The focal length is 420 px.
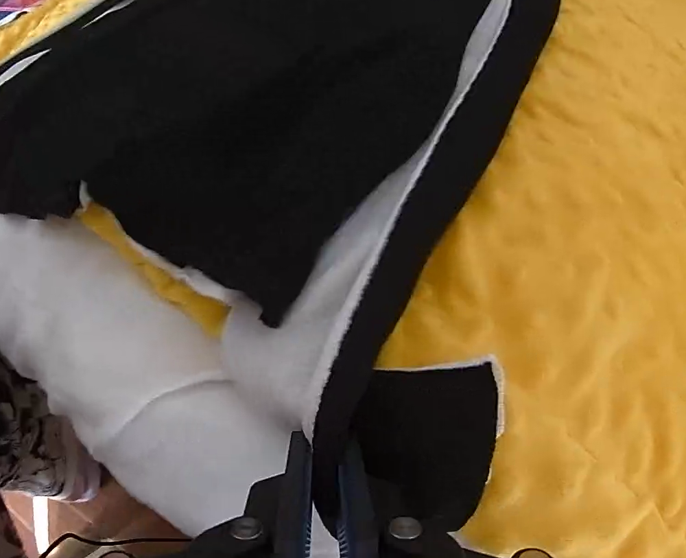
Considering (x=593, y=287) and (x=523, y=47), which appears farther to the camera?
(x=523, y=47)

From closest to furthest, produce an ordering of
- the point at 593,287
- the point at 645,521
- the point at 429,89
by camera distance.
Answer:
the point at 645,521 < the point at 593,287 < the point at 429,89

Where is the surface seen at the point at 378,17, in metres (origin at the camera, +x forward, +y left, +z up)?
(0.190, -0.020, 0.138)

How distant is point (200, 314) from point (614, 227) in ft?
0.54

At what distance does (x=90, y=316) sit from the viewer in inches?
6.10

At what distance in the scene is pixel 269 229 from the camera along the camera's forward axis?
145 millimetres

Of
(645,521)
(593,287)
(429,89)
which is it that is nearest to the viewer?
(645,521)

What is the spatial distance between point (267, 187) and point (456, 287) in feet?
0.25

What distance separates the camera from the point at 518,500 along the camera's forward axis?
0.333 ft

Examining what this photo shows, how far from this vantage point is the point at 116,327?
151 millimetres

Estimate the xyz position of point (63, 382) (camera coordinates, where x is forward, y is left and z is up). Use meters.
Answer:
(0.156, 0.126, -0.043)

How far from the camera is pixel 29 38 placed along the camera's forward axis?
0.28m

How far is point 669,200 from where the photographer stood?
0.15 meters

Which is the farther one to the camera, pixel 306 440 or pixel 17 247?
pixel 17 247

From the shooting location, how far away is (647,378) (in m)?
0.12

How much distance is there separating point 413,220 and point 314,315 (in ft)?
0.15

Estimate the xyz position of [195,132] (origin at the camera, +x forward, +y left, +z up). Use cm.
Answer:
(16.0, 6.0, 6.2)

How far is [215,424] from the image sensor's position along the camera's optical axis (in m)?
0.13

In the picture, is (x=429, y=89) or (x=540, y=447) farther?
(x=429, y=89)

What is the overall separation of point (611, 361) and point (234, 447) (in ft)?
0.43

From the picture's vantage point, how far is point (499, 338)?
0.13m

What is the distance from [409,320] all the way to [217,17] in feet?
0.65

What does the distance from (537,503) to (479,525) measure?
0.02m
